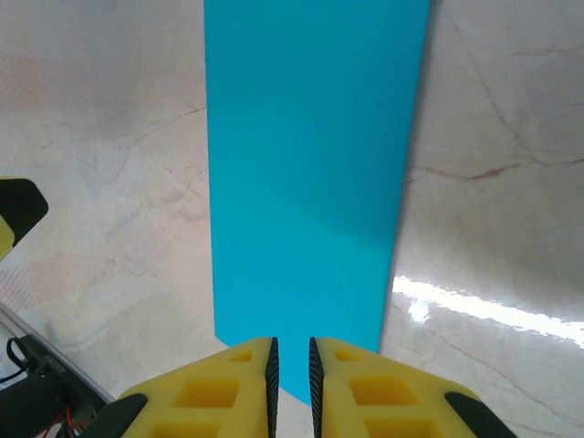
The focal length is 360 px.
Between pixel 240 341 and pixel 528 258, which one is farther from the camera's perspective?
pixel 240 341

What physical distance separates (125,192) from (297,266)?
0.133 m

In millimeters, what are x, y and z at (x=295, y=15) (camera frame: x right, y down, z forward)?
(3, -71, 124)

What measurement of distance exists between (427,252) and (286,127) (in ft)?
0.226

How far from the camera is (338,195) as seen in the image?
133 mm

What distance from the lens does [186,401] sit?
0.222 feet

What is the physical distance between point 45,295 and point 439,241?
41.4 cm

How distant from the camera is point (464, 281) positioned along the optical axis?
0.114 meters

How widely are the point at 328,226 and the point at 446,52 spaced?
70 millimetres

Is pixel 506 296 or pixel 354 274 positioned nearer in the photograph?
pixel 506 296

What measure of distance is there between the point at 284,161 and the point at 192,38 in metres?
0.071

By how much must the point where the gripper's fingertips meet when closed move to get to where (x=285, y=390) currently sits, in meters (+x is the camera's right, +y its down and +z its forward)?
(-0.003, 0.051, 0.088)

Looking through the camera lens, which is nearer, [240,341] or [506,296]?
[506,296]

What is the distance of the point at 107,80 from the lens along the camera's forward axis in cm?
20.5

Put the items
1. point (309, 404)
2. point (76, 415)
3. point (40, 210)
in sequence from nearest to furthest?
point (40, 210) < point (309, 404) < point (76, 415)

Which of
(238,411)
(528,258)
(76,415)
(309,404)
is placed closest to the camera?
(238,411)

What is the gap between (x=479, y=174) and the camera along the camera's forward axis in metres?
0.103

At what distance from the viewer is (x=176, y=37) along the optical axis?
0.162 m

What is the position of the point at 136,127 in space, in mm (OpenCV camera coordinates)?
(-85, -52, 199)

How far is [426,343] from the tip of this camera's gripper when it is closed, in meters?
0.060

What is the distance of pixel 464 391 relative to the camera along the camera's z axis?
6.3 centimetres

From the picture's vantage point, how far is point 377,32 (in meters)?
0.109

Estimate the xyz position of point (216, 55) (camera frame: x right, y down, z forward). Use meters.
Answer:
(-0.030, -0.070, 0.150)

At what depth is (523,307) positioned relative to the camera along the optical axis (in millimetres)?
105

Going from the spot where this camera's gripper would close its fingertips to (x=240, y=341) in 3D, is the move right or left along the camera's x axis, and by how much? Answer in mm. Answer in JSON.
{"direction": "left", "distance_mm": 27}

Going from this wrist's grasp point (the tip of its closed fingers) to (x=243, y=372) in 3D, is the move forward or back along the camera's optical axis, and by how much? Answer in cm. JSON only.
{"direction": "back", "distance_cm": 2.2}

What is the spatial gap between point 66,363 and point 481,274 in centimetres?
45.0
